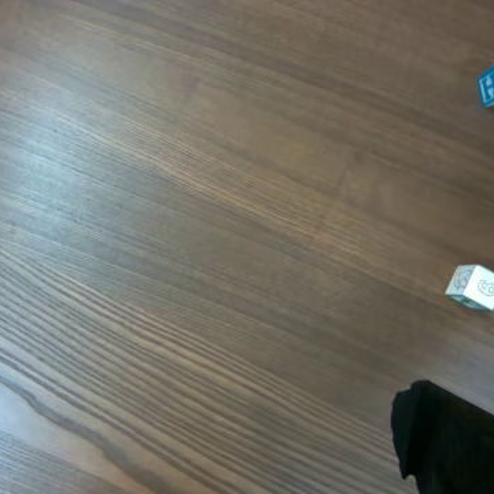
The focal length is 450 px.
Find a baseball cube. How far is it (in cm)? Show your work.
Position in the image: (475, 287)
Edges: (466, 305), (485, 267)
Apparent size = √((485 - 466)² + (305 - 267)²) = 42 px
Actual size ≈ 3.7 cm
Distance from the camera = focal length × actual size / apparent size = 450 × 3.7 / 42 = 39.6 cm
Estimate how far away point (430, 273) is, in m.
0.414
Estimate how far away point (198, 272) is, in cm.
41.2
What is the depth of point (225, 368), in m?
0.404
